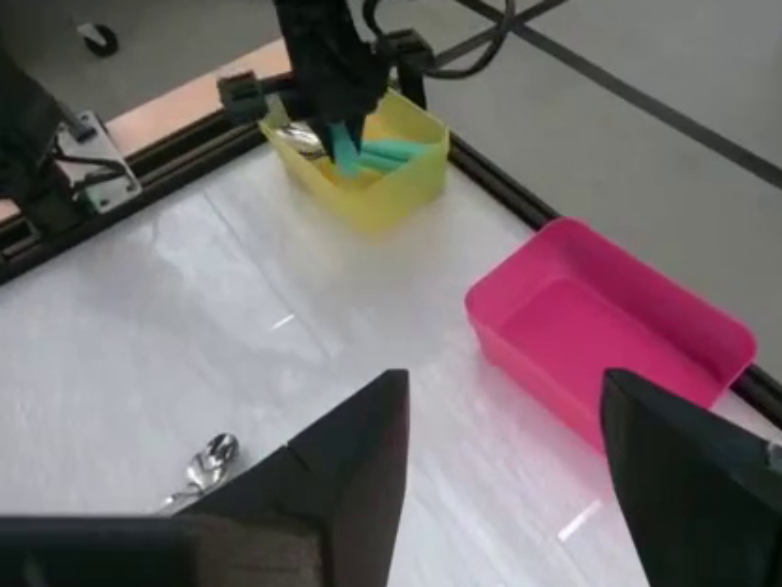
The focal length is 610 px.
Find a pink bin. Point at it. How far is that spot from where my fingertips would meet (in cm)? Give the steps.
Where the fingertips would meet: pixel (503, 391), depth ≈ 10.9 cm
Pink bin: pixel (578, 313), depth ≈ 52.6 cm
Forward = object depth - fingertip depth = 52.6 - 10.9 = 41.7 cm
Right of the fingertips ≈ 10.5 cm
Down from the fingertips ≈ 0.3 cm
Total distance = sqrt(forward^2 + right^2 + down^2) = sqrt(41.7^2 + 10.5^2 + 0.3^2) = 43.0 cm
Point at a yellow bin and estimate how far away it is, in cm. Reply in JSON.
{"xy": [376, 198], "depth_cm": 57.1}
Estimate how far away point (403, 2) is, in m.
2.549
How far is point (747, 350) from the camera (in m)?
0.426
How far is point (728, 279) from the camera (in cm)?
155.8
